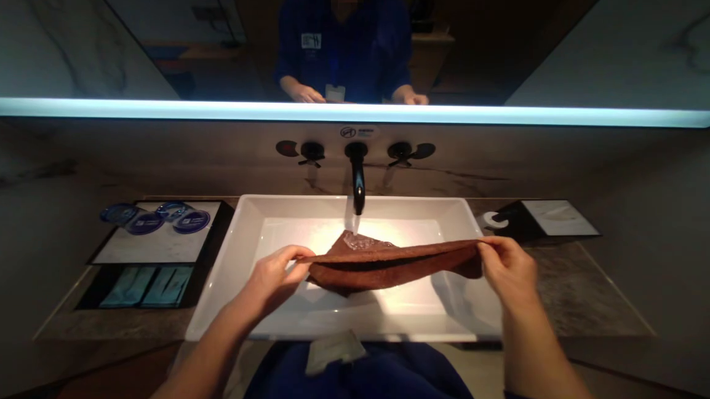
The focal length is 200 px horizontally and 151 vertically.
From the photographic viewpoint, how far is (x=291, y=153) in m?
0.463

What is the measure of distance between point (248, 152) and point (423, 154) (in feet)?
1.840

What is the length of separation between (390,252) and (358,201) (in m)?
0.149

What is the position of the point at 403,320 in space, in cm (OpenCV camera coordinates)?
(10.2, 34.5, 41.8)

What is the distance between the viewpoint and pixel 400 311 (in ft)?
1.569

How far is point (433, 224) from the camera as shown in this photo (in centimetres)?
61.6

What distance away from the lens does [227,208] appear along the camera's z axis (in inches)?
22.69

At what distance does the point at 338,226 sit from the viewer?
2.008 ft

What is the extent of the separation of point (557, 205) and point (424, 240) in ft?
1.240

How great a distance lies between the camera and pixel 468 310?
18.40 inches

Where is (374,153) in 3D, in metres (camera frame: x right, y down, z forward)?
(0.045, -0.151, 0.496)

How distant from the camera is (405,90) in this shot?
28.68 inches

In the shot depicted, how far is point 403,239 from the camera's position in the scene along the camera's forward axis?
645 mm

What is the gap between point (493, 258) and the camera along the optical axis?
31.3 cm

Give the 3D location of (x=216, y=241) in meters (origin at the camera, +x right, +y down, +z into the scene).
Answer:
(-0.405, 0.164, 0.528)
